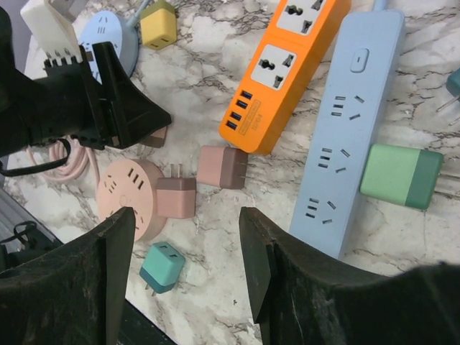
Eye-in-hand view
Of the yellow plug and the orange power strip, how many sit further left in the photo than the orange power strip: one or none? One.
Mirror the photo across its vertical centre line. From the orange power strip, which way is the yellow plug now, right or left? Right.
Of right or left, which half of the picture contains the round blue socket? Left.
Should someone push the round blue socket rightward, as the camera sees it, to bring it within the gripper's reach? Yes.
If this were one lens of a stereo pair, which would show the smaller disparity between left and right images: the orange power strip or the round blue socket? The round blue socket.
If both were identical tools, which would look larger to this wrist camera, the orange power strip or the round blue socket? The orange power strip.
